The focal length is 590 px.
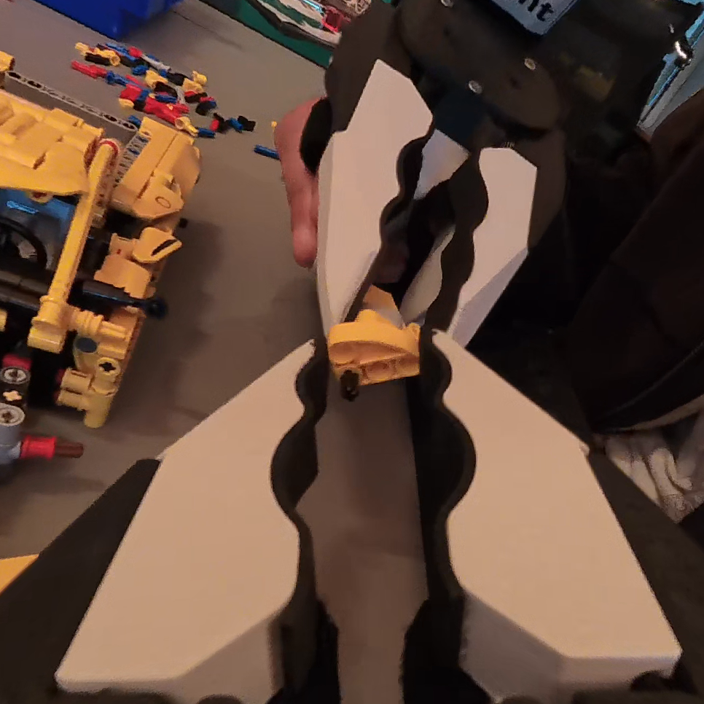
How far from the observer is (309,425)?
0.10 m

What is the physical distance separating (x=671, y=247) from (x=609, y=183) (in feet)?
0.22

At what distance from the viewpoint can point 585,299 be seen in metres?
0.39

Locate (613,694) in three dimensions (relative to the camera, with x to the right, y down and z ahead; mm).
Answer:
(28, 36, 58)

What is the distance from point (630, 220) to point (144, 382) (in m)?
0.32

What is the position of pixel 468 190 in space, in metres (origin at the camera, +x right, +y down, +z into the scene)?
(0.041, -0.056, 0.208)

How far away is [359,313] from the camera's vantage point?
0.552 ft

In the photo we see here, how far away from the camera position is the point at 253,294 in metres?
0.31

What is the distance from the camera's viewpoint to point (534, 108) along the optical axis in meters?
0.23

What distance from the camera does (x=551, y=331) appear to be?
15.96 inches

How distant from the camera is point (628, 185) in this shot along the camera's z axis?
15.22 inches

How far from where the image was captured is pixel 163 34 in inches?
22.42

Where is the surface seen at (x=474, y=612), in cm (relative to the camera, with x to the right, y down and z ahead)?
(1.5, 3.1, 6.8)

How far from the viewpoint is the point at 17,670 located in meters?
0.06
